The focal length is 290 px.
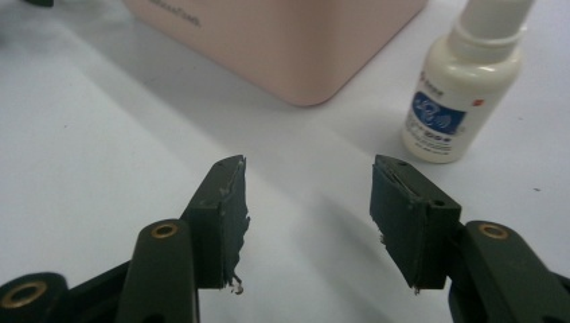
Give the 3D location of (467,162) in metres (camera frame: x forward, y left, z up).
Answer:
(0.136, -0.085, 0.000)

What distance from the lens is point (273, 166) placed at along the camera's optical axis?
149mm

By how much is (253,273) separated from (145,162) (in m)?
0.088

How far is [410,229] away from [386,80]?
119mm

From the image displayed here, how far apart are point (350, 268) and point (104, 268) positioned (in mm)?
107

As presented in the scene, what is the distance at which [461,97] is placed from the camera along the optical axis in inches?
4.02

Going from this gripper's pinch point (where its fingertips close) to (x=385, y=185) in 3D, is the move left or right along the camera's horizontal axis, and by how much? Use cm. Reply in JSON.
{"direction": "right", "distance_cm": 2.2}

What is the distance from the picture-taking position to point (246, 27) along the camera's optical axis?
0.140 meters

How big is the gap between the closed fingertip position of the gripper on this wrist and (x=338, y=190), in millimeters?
30

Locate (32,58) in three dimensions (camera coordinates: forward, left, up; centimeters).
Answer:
(23.3, 20.2, 8.2)

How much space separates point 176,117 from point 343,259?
0.410 feet

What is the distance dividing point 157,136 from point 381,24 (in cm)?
14.2

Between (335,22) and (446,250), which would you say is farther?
(335,22)

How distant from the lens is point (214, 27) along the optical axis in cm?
16.1

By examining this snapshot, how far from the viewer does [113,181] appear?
0.515 feet

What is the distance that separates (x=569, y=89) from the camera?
0.494 feet

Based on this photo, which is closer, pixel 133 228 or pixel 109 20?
pixel 133 228

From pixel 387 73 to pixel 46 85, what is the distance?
0.783 ft

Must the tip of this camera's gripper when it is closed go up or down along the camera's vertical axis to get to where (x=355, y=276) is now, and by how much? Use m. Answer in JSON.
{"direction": "down", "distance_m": 0.039}

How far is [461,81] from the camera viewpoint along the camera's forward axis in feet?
0.324

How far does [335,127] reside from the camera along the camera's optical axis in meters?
0.157

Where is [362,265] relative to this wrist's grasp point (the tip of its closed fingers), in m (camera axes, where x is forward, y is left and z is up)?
(0.005, -0.023, -0.036)

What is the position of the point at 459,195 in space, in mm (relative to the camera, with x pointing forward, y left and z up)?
(128, -77, -15)

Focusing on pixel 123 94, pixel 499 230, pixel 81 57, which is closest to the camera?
pixel 499 230

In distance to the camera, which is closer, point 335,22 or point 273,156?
point 335,22

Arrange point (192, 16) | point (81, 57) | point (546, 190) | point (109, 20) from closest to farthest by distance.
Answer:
point (546, 190) → point (192, 16) → point (81, 57) → point (109, 20)

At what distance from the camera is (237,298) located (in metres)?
0.117
